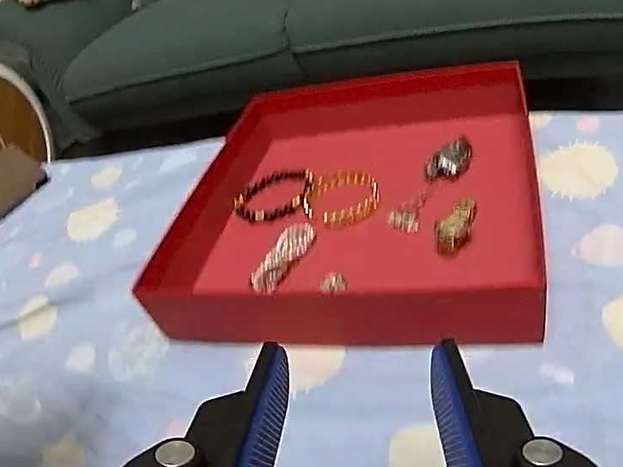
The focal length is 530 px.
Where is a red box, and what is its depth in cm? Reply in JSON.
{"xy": [383, 127], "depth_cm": 46.3}
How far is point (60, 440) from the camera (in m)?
0.28
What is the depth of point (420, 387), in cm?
25.8
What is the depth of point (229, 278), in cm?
36.2
